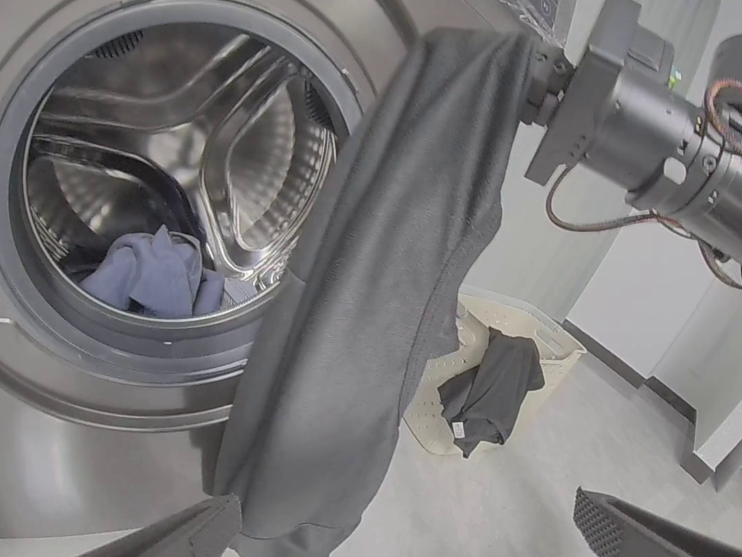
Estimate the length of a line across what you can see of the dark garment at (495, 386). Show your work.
True span ≈ 24.4 cm
Opposite edges: (454, 436), (534, 341)
Apparent span = √((534 − 454)² + (436 − 341)²) = 124 px
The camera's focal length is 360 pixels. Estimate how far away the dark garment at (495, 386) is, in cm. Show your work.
Distance from the camera = focal length × true span / apparent span = 360 × 24.4 / 124 = 70.8 cm
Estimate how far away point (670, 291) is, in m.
1.893
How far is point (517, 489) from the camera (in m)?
0.817
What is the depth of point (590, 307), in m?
2.252
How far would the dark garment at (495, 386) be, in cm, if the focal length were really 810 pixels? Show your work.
Distance from the camera = focal length × true span / apparent span = 810 × 24.4 / 124 = 159.4 cm
